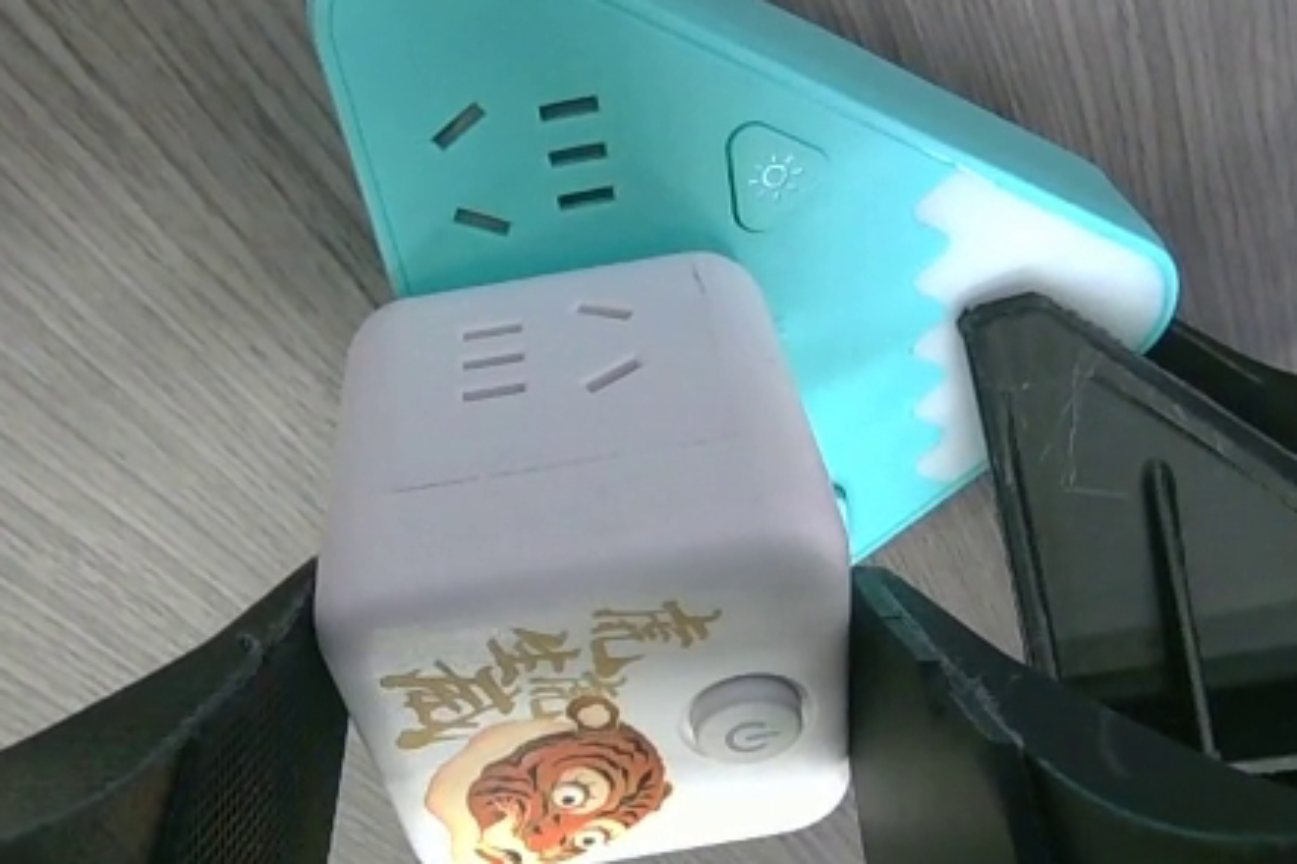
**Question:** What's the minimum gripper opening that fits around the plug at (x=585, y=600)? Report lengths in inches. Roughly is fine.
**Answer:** roughly 2 inches

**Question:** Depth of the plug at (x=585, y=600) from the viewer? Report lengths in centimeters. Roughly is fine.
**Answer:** roughly 12 centimeters

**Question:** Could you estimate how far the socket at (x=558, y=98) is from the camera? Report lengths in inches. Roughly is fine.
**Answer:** roughly 6 inches

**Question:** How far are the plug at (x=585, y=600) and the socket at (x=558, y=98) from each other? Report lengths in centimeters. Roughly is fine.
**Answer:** roughly 6 centimeters

